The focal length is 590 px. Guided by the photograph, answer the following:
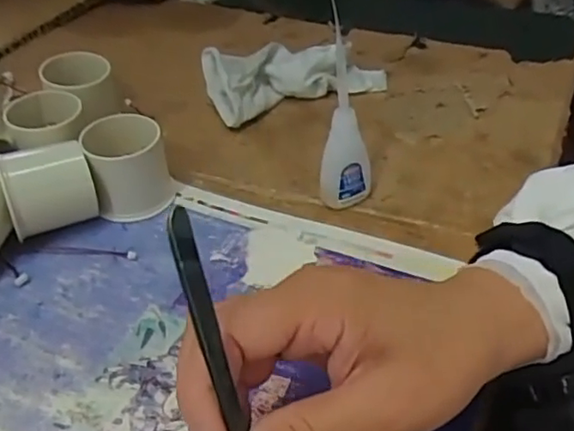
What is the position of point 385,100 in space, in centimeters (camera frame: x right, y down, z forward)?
(8.4, -9.8, 50.7)

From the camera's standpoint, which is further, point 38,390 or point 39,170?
point 39,170

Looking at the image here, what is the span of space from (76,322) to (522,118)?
0.367 m

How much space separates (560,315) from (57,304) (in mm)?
260

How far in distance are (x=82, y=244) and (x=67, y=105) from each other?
0.369ft

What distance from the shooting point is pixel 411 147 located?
451mm

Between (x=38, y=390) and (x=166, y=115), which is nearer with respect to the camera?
(x=38, y=390)

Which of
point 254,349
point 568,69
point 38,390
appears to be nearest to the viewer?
point 254,349

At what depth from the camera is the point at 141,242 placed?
0.375 m

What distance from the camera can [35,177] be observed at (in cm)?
35.3

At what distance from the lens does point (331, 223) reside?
384 mm

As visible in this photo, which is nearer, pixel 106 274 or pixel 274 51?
pixel 106 274

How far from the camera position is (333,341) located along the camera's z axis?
0.648 feet

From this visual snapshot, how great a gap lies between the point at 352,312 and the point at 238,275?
6.36 inches

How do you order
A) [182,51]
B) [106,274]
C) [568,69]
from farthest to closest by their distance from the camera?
[182,51] > [568,69] > [106,274]

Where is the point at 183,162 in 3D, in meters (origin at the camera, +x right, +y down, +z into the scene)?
(-0.076, -0.039, 0.436)

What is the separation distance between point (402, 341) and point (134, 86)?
40.6cm

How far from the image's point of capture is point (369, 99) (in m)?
0.510

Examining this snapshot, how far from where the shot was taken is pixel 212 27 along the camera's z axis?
2.112ft

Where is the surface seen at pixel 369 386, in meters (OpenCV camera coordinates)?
(0.027, 0.056, 0.196)

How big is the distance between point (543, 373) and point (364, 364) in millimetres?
94

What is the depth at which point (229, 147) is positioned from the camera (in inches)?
17.96

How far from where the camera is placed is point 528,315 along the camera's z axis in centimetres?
23.2
